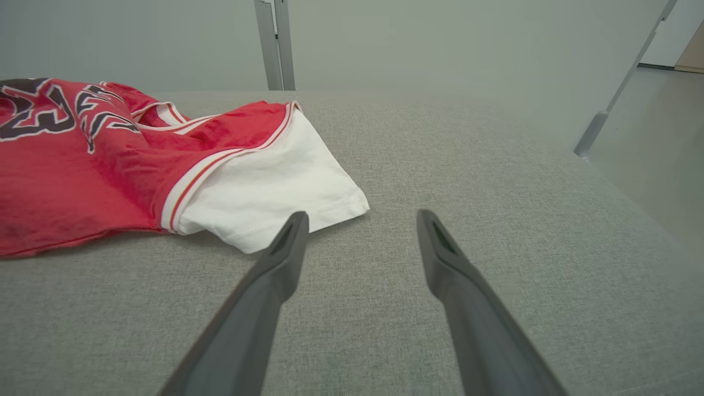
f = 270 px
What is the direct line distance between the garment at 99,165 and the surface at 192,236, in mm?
95
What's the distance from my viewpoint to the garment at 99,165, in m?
0.208
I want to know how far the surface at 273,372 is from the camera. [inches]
5.8
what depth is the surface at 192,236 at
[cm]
20.6
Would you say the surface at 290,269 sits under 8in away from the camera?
yes
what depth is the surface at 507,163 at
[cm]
29.7
